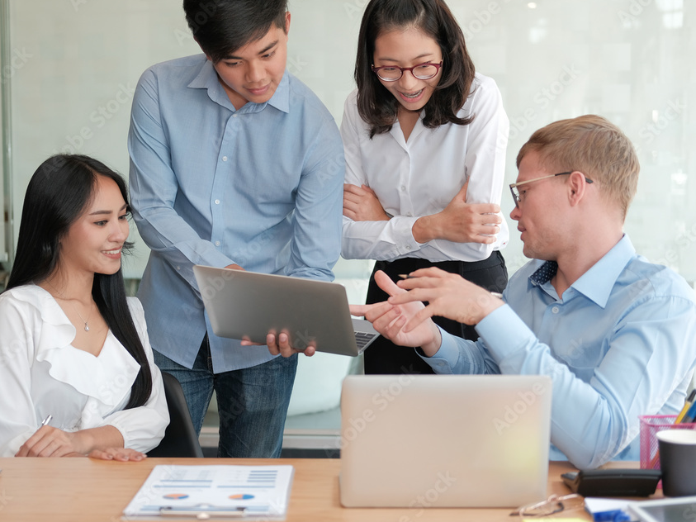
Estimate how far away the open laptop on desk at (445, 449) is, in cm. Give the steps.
Opposite edges: (341, 441), (549, 441)
Physical size ≈ 34.1 cm
Apparent size = 549 − 341 = 208 px
Focal length ≈ 740 px
Distance from the camera = focal length × physical size / apparent size = 740 × 34.1 / 208 = 121.3 cm
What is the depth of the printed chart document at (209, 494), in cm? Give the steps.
Opposite edges: (135, 494), (290, 493)
Physical size ≈ 27.3 cm
Apparent size = √((290 − 135)² + (494 − 493)²) = 155 px
Distance from the camera = focal length × physical size / apparent size = 740 × 27.3 / 155 = 130.3 cm
